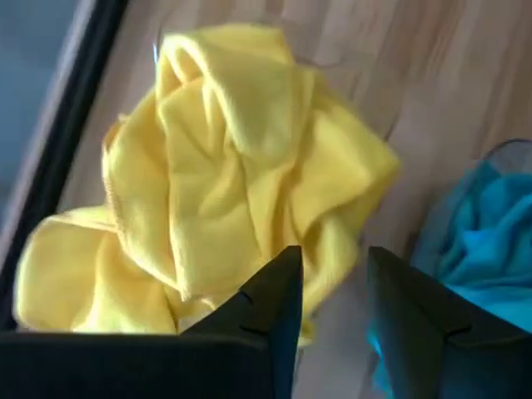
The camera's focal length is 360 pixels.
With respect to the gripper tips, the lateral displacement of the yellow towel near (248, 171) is five centimetres left.
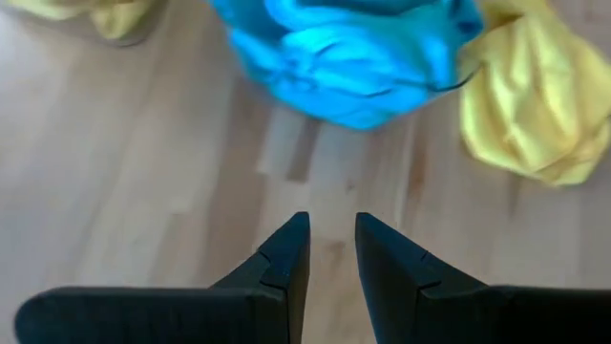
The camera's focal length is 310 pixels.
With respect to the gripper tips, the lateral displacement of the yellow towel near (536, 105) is twenty centimetres right.
